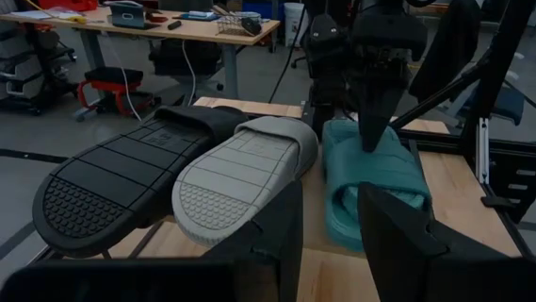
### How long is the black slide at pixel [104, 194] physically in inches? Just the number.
10.1

